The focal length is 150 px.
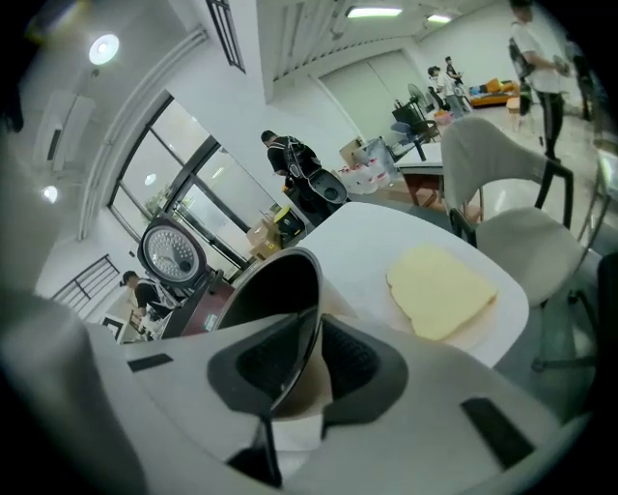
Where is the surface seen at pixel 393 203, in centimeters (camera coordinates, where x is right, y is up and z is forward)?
(105.3, 51.8, 165.5)

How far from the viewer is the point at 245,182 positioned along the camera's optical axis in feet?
9.34

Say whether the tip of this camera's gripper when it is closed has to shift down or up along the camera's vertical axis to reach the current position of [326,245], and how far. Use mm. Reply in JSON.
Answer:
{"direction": "up", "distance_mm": 52}

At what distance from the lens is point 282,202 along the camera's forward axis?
3.00 metres

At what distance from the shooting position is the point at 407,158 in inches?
41.23

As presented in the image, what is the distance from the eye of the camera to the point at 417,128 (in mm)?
2030

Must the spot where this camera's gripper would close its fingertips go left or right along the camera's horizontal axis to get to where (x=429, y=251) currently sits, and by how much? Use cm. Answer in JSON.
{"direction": "right", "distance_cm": 18.1}

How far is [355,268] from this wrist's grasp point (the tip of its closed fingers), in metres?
0.22

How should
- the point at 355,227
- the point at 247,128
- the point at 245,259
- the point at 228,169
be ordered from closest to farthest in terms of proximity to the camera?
the point at 355,227, the point at 247,128, the point at 228,169, the point at 245,259

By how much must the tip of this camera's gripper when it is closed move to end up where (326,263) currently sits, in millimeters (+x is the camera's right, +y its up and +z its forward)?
(53, 3, 278)

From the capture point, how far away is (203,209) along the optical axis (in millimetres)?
2876

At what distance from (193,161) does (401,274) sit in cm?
385.8

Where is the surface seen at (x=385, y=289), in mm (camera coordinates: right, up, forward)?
(126, -74, 220)

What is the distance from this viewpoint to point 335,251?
0.39 meters

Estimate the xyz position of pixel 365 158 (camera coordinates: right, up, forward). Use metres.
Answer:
(1.027, 1.597, 2.367)

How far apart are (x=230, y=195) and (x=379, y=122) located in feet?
12.32

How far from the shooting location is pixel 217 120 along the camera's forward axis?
2.02m

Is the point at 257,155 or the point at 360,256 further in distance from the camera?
the point at 257,155

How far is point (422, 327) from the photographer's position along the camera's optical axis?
0.12 metres

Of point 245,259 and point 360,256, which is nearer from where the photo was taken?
point 360,256

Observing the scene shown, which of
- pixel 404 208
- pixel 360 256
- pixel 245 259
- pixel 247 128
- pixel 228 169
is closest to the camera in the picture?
pixel 360 256

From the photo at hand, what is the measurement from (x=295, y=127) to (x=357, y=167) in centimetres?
147.8

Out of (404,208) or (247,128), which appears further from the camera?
(247,128)

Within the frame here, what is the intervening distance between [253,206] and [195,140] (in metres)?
1.97

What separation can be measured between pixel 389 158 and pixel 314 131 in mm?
1542

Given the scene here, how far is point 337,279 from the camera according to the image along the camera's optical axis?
31.4 cm

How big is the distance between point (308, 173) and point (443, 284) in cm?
152.1
